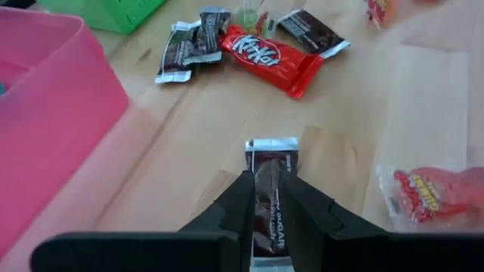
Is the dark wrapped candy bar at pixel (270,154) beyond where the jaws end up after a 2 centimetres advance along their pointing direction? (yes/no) yes
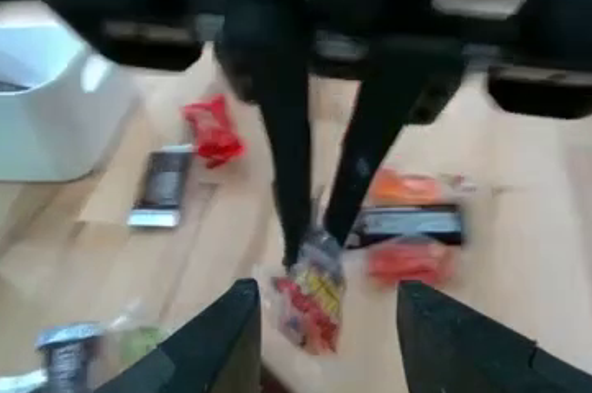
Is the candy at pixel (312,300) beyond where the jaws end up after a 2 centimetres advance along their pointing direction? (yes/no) yes
